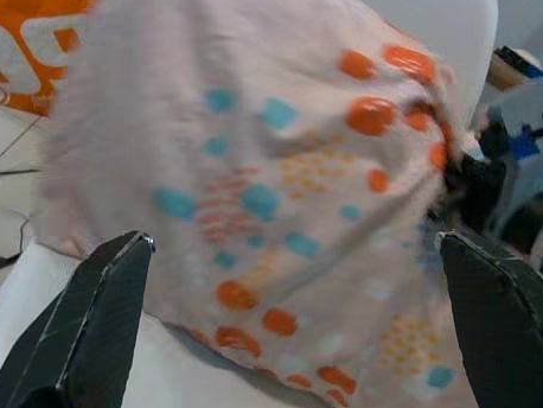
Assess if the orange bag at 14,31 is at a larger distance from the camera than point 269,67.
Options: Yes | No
Yes
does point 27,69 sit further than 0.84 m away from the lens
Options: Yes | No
Yes
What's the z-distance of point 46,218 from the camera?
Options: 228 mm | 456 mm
456 mm
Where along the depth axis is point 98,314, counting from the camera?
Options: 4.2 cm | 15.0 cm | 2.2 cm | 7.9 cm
7.9 cm
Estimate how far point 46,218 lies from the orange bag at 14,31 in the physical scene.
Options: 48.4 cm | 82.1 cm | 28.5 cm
82.1 cm
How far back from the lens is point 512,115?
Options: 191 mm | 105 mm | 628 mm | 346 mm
346 mm
